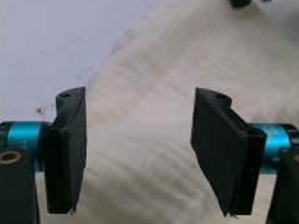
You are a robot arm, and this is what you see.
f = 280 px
For the log: distance between point x=17, y=110 and the cloth at pixel x=237, y=71?
a) 7.1 inches
b) 12.7 inches
c) 4.0 inches
a
Does the cloth at pixel x=237, y=71 sit beyond the 20 inches mark from the camera?
a) No
b) Yes
a
Is it point x=97, y=222 or point x=262, y=166 that's farther from the camera?
a) point x=97, y=222
b) point x=262, y=166
a
